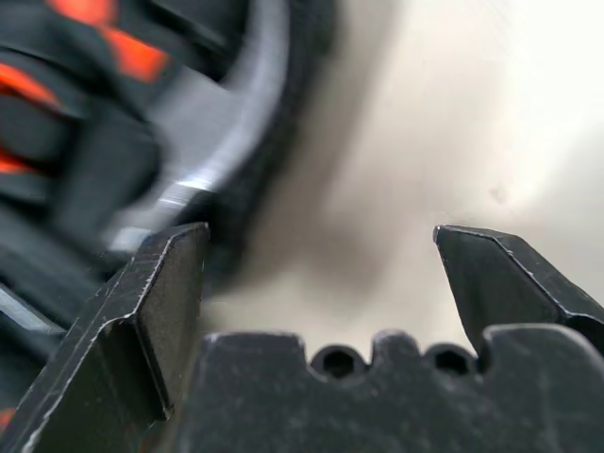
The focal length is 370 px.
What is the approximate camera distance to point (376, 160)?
116mm

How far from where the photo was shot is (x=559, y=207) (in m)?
0.099

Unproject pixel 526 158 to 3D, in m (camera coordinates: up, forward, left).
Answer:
(0.019, 0.103, -0.064)

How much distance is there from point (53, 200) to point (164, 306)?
95mm

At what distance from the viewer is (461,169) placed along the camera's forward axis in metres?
0.108

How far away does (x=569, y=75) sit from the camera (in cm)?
10.3

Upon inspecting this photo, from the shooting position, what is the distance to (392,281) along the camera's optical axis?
110 millimetres

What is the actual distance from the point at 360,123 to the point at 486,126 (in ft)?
0.121

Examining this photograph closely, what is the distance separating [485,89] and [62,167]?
146 millimetres

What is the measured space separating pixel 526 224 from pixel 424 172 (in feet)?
0.101

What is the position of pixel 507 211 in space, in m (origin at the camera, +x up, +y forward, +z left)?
(0.004, 0.103, -0.058)

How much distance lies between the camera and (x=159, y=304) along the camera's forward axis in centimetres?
6.7

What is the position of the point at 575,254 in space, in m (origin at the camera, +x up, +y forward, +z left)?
(-0.008, 0.095, -0.072)

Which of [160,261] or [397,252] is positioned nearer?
[160,261]

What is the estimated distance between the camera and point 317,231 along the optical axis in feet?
0.387

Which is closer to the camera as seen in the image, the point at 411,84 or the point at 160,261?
the point at 160,261

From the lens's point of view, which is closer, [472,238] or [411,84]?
[472,238]

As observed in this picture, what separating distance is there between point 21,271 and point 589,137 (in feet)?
0.604

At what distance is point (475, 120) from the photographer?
0.109 m

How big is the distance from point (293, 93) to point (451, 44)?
5.0 centimetres

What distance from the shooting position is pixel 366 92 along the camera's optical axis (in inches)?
4.65
